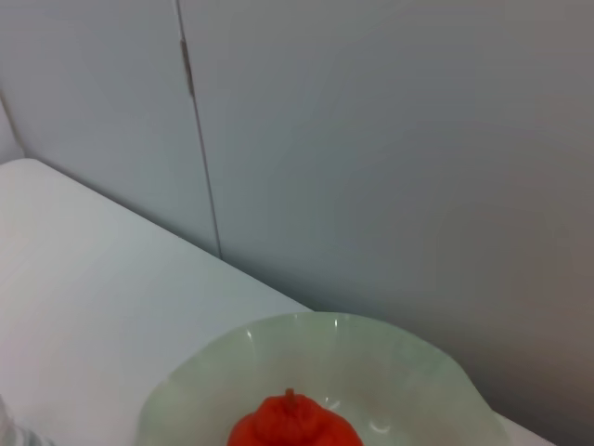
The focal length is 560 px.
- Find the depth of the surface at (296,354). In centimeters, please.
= 40.3
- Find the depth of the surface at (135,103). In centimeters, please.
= 54.7
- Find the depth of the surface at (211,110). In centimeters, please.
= 47.7
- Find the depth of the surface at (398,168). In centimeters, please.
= 38.2
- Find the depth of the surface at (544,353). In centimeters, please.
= 38.6
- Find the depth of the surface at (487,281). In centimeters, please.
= 38.3
